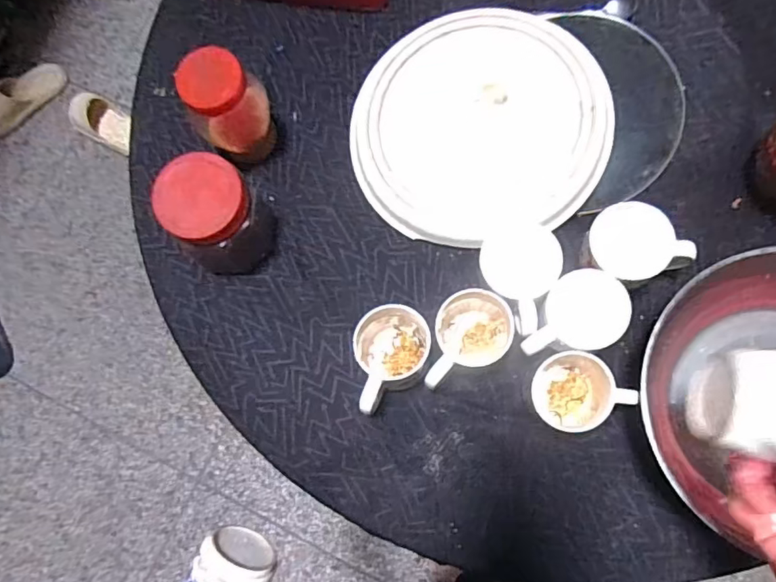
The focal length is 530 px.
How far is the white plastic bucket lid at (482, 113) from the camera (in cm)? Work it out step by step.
Endpoints: (349, 128), (615, 128)
Actual size ≈ 31.6 cm
Apparent size = 615 − 349 = 266 px
Depth = focal length × actual size / apparent size = 530 × 31.6 / 266 = 63.0 cm
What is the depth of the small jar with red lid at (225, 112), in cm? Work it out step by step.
Endpoints: (182, 58), (271, 152)
Actual size ≈ 15.2 cm
Apparent size = √((271 − 182)² + (152 − 58)²) = 129 px
Depth = focal length × actual size / apparent size = 530 × 15.2 / 129 = 62.4 cm
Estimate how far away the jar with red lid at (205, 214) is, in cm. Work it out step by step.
Endpoints: (165, 165), (264, 263)
Actual size ≈ 16.0 cm
Apparent size = √((264 − 165)² + (263 − 165)²) = 139 px
Depth = focal length × actual size / apparent size = 530 × 16.0 / 139 = 61.0 cm
